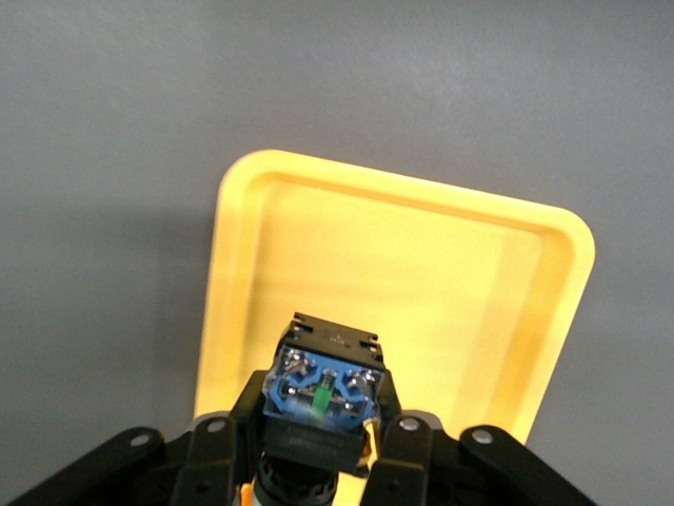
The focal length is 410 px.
Prompt: depth from camera for the surface at x=205, y=120
Response: 28.8cm

Prompt: closer one? the surface at x=469, y=450 / the surface at x=572, y=396
Response: the surface at x=469, y=450

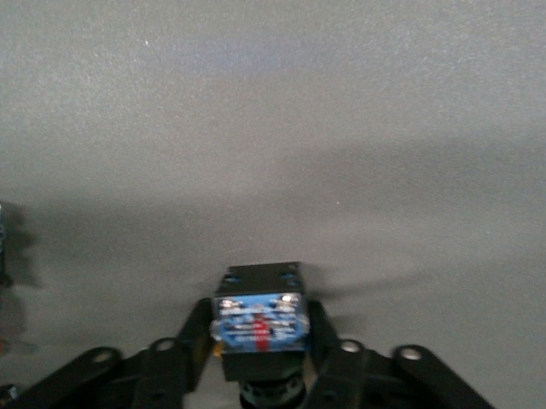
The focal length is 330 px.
Prompt: depth from camera for the surface at x=403, y=355
Response: 10.5cm

Prompt: closer one? the surface at x=83, y=382 / the surface at x=418, y=256
Response: the surface at x=83, y=382

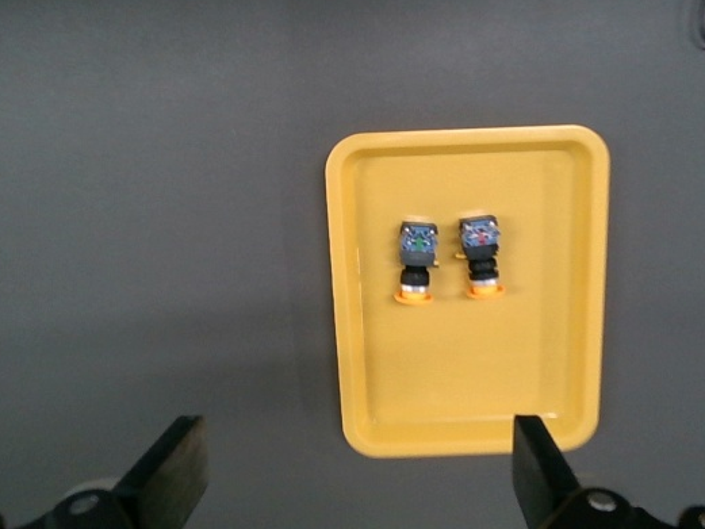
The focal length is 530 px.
Prompt: depth from camera for the surface at x=202, y=89
Response: 51.0cm

